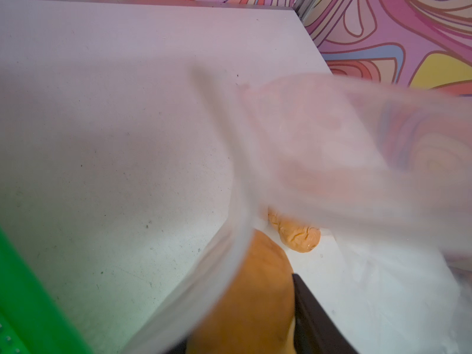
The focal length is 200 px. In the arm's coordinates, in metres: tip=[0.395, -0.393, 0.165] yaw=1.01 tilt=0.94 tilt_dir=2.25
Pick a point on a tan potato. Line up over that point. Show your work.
Tan potato: at (247, 323)
Going straight down, the gripper lands at: (241, 288)
Offset right in the picture ≈ -0.010 m (measured in the arm's xy plane; from this camera angle, the point appears right of the landing spot)
Offset up in the picture ≈ -0.007 m
Picture right, in the arm's axes = (cos(yaw), sin(yaw)) = (cos(1.01), sin(1.01)) = (0.532, 0.847)
Picture up, in the arm's axes = (-sin(yaw), cos(yaw)) = (-0.847, 0.532)
Move = offset right * picture right + offset up * picture up = -0.010 * (0.532, 0.847) + (-0.007) * (-0.847, 0.532) = (0.001, -0.012) m
Target = tip + move = (0.395, -0.393) + (0.001, -0.012) = (0.396, -0.405) m
Distance to move = sqrt(0.001^2 + (-0.012)^2) = 0.012 m
Lined up to begin with (within 0.02 m)? 0.012 < 0.02, so yes
